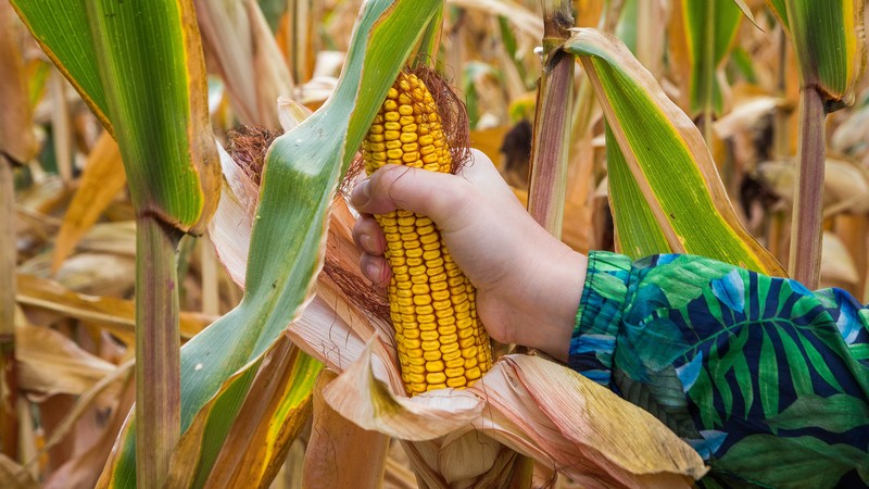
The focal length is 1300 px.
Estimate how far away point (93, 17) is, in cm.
60.9
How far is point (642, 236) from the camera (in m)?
0.831
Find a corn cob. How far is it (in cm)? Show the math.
Pixel: (424, 253)
Opposite edges: (400, 75), (445, 386)
Apparent size = √((445 - 400)² + (386 - 75)²) = 314 px
Actual size ≈ 17.0 cm
Distance from the camera = focal length · actual size / apparent size = 1300 · 17.0 / 314 = 70.4 cm
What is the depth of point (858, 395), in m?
0.674
